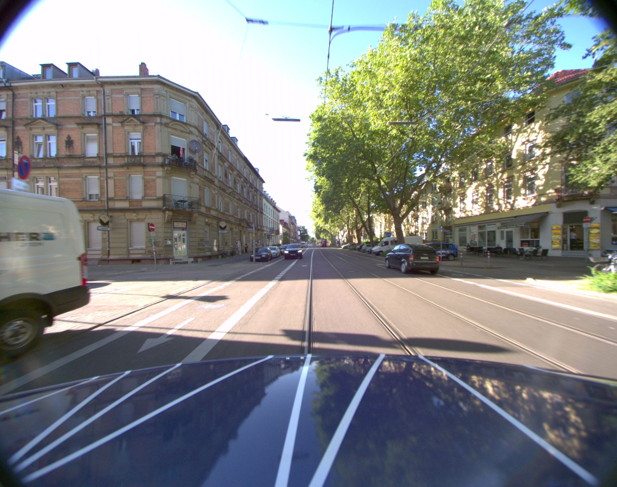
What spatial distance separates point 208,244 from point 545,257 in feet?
102

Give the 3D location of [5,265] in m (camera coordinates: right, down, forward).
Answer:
(-4.33, 0.27, 3.09)

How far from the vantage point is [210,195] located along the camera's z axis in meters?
22.5

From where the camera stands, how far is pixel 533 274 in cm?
1167

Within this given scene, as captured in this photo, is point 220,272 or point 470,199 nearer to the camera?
point 220,272

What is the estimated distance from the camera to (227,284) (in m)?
9.42

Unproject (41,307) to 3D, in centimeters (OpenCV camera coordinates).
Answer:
(-429, 98, 346)

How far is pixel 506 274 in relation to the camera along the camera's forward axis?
1166 centimetres

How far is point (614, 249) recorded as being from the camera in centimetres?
1479

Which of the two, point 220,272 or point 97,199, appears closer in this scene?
point 220,272

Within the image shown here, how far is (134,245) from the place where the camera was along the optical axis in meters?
18.3

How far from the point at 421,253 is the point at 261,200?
40.0 metres

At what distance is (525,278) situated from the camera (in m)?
10.2

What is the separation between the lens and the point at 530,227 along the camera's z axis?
21.3 m

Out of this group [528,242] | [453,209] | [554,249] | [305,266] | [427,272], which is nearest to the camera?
[427,272]

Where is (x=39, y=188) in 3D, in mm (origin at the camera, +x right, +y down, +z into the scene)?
(-23268, -4924, 18687)

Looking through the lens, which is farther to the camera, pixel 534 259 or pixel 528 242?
pixel 528 242

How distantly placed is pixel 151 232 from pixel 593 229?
1337 inches

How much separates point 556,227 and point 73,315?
3029 centimetres

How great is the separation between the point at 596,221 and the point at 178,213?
34665 mm

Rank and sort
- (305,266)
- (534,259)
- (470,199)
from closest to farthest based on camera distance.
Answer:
(305,266), (534,259), (470,199)

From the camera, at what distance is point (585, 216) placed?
1483 cm

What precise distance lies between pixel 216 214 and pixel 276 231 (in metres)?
40.7
